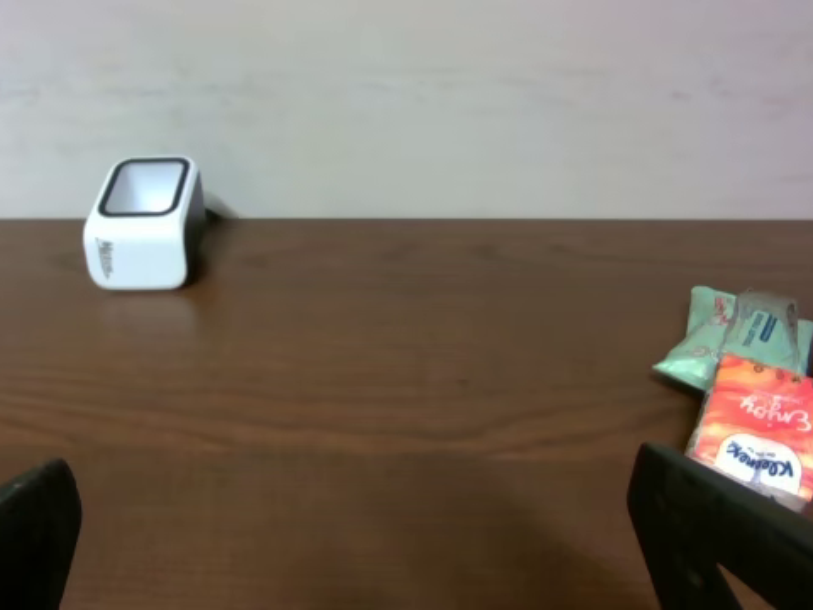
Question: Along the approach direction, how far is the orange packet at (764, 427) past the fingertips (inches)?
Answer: 6.4

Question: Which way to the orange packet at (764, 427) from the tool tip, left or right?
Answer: right

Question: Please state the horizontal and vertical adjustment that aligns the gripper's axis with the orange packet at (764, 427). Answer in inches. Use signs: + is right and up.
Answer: (8.7, -4.2)

